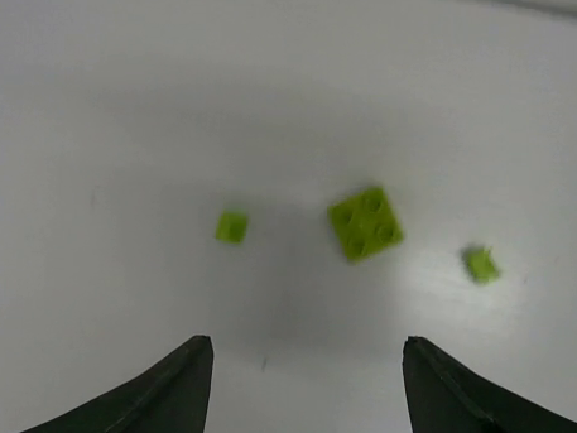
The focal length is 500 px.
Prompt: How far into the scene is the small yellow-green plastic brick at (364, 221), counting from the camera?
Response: ~25.4 cm

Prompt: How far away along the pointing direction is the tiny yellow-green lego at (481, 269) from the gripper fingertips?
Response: ~9.3 cm

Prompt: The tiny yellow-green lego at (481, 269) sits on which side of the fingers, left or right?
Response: right

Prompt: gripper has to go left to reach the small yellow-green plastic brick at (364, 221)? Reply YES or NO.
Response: NO

